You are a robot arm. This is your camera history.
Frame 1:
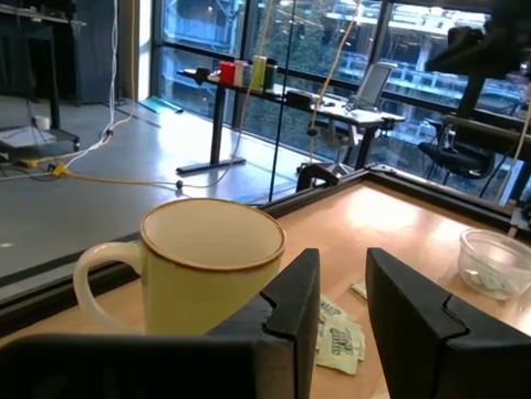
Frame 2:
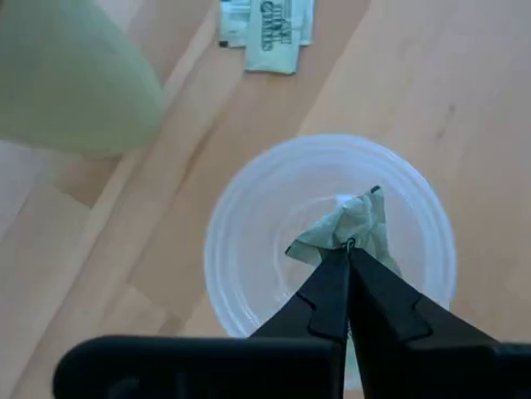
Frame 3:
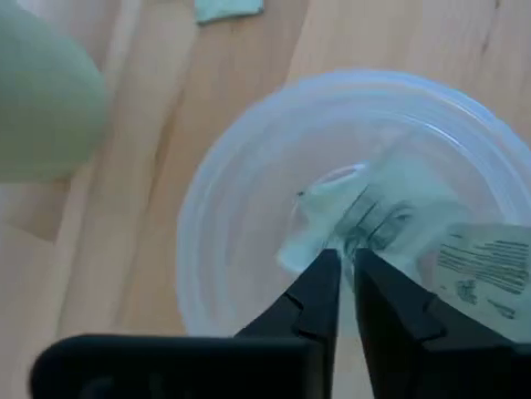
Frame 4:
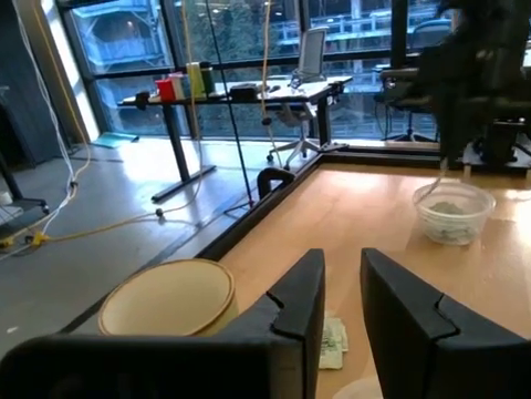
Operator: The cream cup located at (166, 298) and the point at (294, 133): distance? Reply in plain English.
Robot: Measured point to point, the cream cup located at (166, 298) and the point at (294, 133) are 3.52m apart.
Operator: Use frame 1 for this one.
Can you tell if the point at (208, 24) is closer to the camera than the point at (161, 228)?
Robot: No
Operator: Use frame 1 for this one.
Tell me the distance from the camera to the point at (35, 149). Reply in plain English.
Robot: The range from the camera to the point at (35, 149) is 2.91m.
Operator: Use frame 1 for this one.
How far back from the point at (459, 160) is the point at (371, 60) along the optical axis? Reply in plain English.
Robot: Depth-wise, the point at (371, 60) exceeds the point at (459, 160) by 0.54m.
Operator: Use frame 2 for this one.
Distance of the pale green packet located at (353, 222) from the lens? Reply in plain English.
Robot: The pale green packet located at (353, 222) is at a depth of 0.11m.
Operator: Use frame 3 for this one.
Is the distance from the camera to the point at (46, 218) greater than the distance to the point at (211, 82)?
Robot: Yes
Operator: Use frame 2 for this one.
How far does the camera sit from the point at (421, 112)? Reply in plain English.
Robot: From where the picture was taken, the point at (421, 112) is about 0.20m away.
